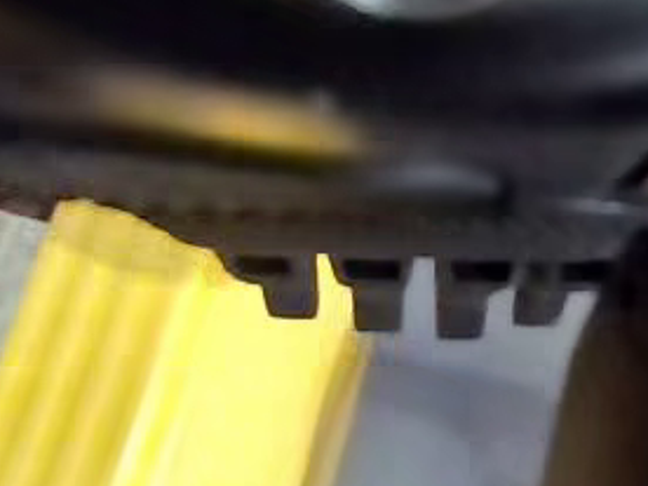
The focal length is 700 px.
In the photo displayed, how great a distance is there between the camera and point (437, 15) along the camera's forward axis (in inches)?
1.89

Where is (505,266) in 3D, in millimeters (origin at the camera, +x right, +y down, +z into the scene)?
(25, 3, 95)

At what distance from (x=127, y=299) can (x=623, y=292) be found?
0.523 ft

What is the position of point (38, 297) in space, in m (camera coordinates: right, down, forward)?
(-0.073, 0.015, 0.196)

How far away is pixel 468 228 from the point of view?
70 millimetres

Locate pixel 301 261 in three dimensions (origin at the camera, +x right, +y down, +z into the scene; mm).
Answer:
(-3, 3, 111)

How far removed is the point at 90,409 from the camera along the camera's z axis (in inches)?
7.44

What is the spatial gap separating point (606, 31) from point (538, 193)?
0.01 metres

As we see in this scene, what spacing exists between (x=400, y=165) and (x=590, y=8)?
1.7 cm

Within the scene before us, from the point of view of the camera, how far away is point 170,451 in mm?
203

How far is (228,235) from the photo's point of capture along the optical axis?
0.285ft

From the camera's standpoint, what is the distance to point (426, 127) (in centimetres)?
5.1

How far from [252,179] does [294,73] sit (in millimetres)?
12

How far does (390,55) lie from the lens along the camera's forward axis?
0.05 metres

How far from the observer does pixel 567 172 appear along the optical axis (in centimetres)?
5.2

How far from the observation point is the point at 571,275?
3.72 inches
